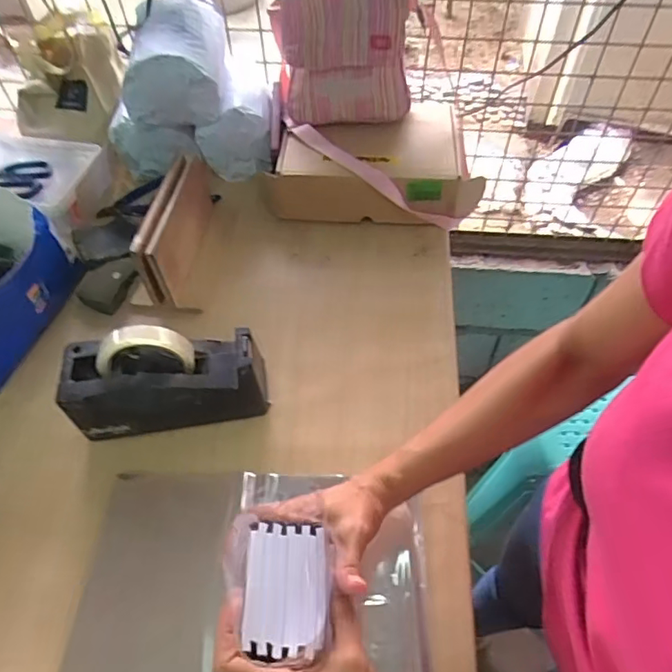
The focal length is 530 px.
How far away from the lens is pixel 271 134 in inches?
33.48

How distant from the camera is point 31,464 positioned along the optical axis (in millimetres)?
620

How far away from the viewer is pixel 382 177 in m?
0.79

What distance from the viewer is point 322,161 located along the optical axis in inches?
31.57

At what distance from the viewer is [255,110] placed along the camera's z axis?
82.7 cm

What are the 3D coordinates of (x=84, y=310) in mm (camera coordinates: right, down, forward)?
(-338, -35, 719)

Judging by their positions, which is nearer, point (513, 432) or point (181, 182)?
point (513, 432)

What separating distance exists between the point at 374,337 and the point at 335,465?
7.98 inches

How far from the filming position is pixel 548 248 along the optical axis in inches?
50.86

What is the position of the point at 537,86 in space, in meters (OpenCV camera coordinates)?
(0.372, -0.459, 0.957)

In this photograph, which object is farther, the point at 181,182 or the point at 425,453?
the point at 181,182

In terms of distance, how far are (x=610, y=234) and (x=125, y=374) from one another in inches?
46.49

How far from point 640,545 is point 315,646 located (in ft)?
0.76

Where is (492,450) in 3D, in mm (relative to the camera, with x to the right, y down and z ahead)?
(136, 99, 461)

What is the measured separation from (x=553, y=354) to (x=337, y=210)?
1.557ft

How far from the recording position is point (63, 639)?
0.51m

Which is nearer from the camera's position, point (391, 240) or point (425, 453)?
point (425, 453)

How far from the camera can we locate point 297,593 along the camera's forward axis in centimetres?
39.0

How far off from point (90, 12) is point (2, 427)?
684 mm

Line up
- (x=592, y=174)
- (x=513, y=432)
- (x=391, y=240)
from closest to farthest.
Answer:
(x=513, y=432) → (x=391, y=240) → (x=592, y=174)

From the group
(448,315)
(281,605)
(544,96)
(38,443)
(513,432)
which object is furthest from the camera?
(544,96)

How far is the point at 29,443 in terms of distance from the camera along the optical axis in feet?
2.08

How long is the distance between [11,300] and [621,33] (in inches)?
39.60
